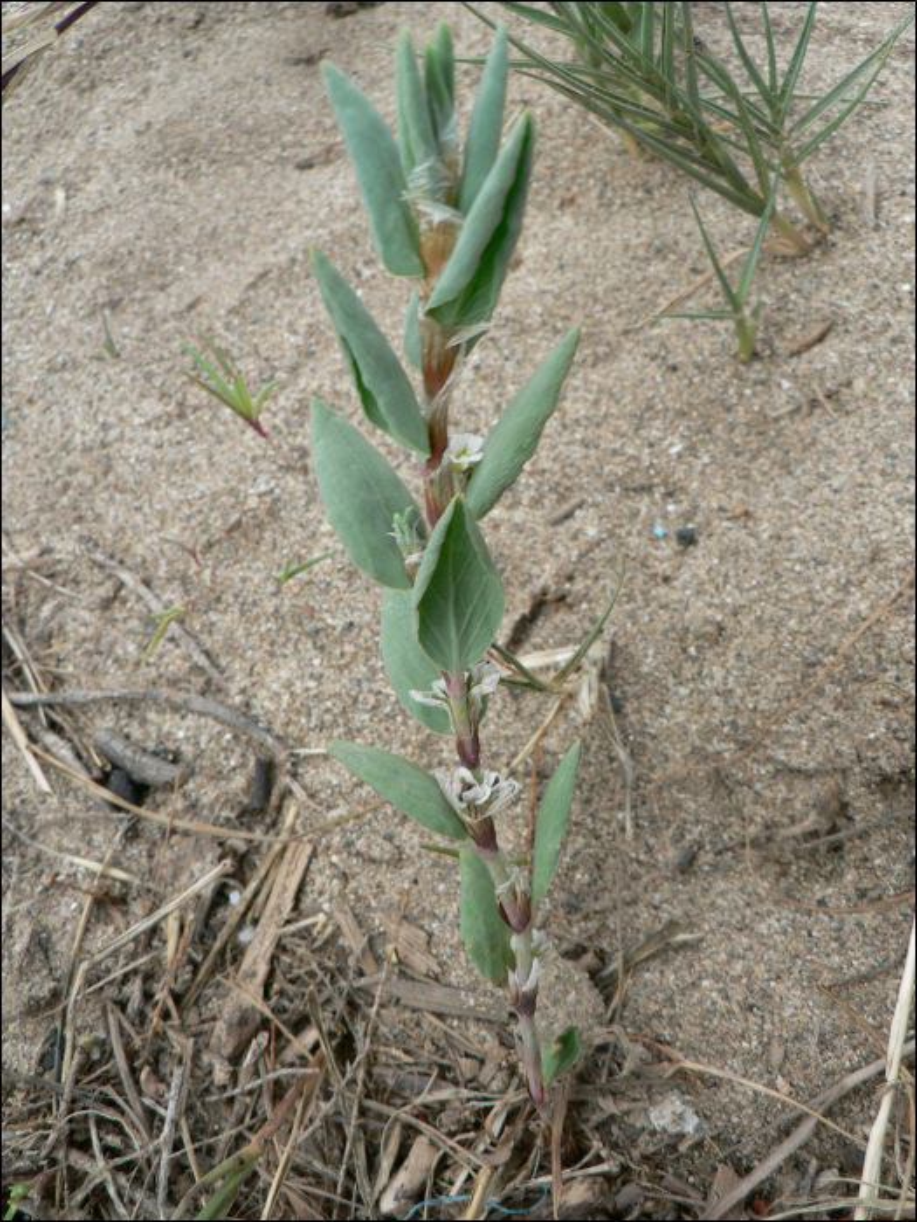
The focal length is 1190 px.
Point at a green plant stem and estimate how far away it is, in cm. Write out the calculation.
Location: (524, 969)
Endpoints: (500, 851), (545, 1116)
Span in the image = sqrt((545 - 500)**2 + (1116 - 851)**2) = 269 px
Real span ~ 4.8 cm
Distance from the camera = focal length * real span / span in the image = 1190 * 4.8 / 269 = 21.2 cm
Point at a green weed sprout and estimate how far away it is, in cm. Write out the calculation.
Location: (460, 487)
Endpoints: (407, 42), (547, 1116)
Span in the image = sqrt((547 - 407)**2 + (1116 - 42)**2) = 1083 px
Real span ~ 16.1 cm
Distance from the camera = focal length * real span / span in the image = 1190 * 16.1 / 1083 = 17.7 cm
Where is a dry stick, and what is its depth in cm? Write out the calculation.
Location: (889, 1090)
Endpoints: (861, 1215), (910, 926)
Span in the image = sqrt((910 - 861)**2 + (1215 - 926)**2) = 293 px
Real span ~ 5.7 cm
Distance from the camera = focal length * real span / span in the image = 1190 * 5.7 / 293 = 23.2 cm
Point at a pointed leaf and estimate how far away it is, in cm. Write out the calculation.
Location: (376, 173)
Endpoints: (329, 63), (411, 274)
Span in the image = sqrt((411 - 329)**2 + (274 - 63)**2) = 226 px
Real span ~ 3.1 cm
Distance from the camera = focal length * real span / span in the image = 1190 * 3.1 / 226 = 16.3 cm
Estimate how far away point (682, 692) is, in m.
0.289
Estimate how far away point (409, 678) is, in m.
0.199
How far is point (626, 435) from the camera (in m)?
0.330
